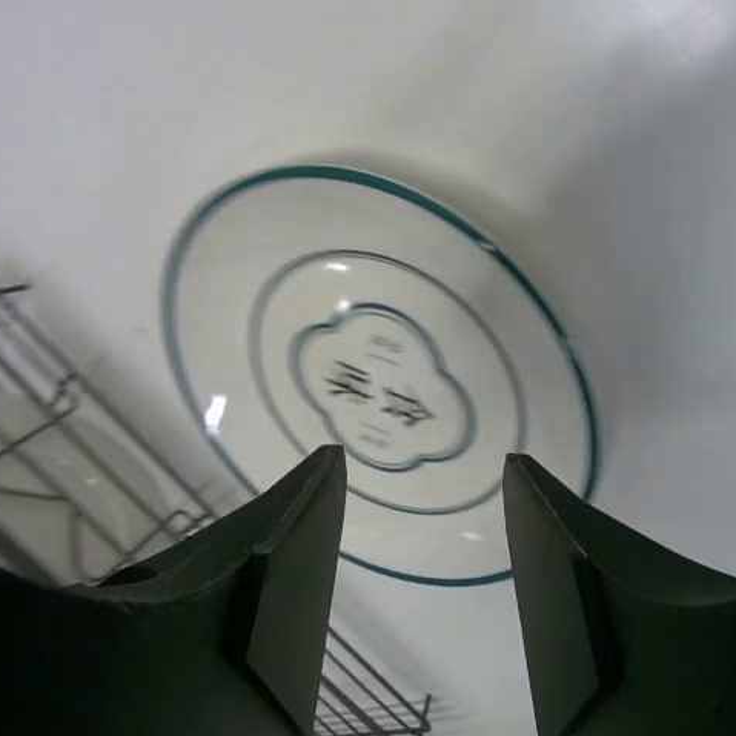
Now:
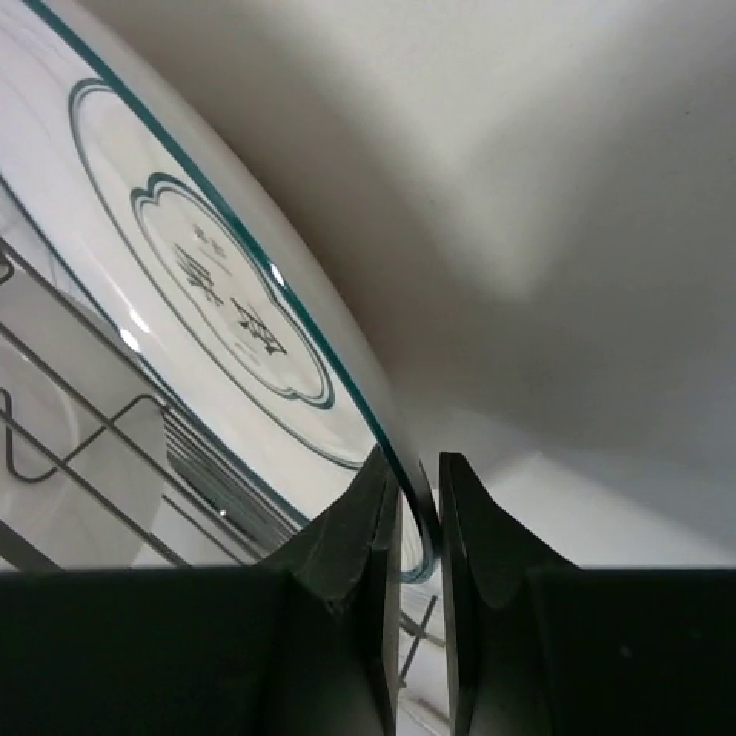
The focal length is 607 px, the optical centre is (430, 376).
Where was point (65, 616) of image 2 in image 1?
on the gripper
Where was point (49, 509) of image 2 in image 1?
hidden
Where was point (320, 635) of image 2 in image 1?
on the gripper
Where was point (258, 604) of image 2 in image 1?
on the gripper
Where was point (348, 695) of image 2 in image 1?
on the gripper
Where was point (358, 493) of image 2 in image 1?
on the gripper
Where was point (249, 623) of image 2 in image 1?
on the gripper
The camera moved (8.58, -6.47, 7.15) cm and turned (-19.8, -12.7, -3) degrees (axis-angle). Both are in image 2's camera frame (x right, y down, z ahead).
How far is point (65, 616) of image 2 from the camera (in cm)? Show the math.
In image 1: it moves with the camera, so can't triangulate
Estimated depth ≈ 3.2 cm
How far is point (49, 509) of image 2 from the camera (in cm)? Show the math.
In image 1: hidden, so can't triangulate
Estimated depth ≈ 28.0 cm
